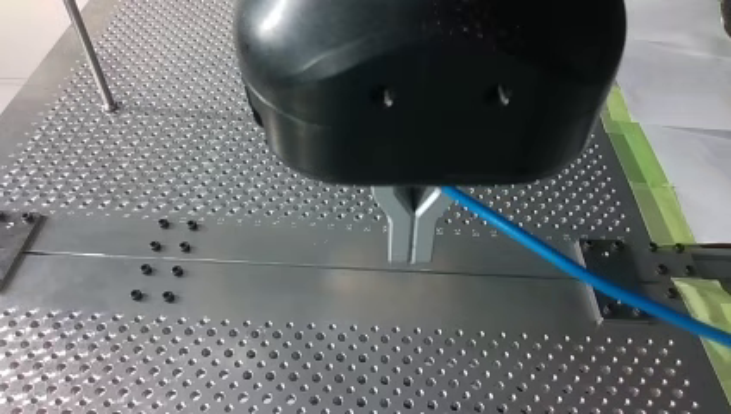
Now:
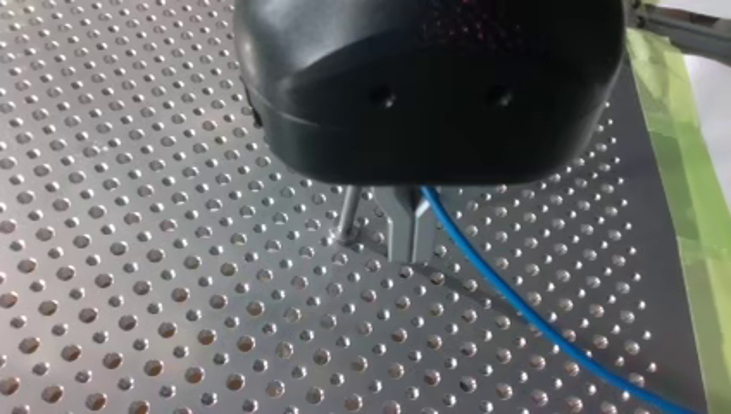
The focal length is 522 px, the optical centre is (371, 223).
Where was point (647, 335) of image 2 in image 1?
out of view
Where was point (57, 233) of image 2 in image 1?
out of view
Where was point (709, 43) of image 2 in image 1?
out of view
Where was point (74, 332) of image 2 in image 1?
out of view
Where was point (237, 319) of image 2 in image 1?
out of view
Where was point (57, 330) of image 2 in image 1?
out of view
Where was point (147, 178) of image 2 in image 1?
out of view
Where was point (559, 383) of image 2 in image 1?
out of view
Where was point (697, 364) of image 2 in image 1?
out of view
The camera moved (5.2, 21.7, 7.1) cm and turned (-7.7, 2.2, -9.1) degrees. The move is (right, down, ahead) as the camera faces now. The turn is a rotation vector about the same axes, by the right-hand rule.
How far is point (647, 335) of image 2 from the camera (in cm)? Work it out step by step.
Same point in image 1: out of view, so can't triangulate
Depth by eye ≈ 31.9 cm
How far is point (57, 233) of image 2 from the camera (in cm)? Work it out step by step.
Same point in image 1: out of view, so can't triangulate
Depth by eye ≈ 28.8 cm
